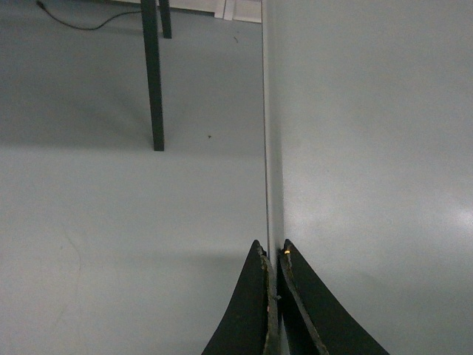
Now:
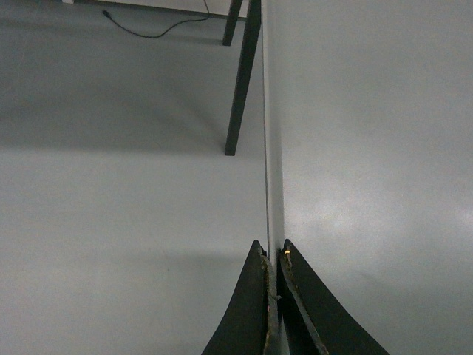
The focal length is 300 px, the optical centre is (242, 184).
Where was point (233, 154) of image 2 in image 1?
[162, 149]
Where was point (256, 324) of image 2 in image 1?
on the gripper
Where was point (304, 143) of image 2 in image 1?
moved
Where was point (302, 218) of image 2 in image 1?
moved
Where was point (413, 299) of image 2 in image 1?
moved
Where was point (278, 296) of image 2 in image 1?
on the gripper
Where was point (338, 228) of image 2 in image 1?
moved
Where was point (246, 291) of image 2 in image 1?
on the gripper
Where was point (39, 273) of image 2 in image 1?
out of view
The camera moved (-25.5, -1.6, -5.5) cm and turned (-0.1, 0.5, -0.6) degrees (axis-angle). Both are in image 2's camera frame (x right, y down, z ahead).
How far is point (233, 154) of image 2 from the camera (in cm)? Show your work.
In image 1: (162, 149)
Lens distortion: small
With the camera's turn undone = (162, 149) rotated by (0.1, -0.5, 0.6) degrees = (160, 148)
Parallax in x = 160 - 233 = -73 px
Pixels from centre = 160 - 242 = -82 px
Depth = (focal length * move right - pixels from centre * move ahead) / parallax = (300 * (-25.5) - (-82) * (-5.5)) / (-73) = (-7650 - 451) / (-73) = -8101 / (-73) = 111.0 cm
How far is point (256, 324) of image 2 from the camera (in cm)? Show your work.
In image 1: it moves with the camera, so can't triangulate
Depth by eye ≈ 6.7 cm
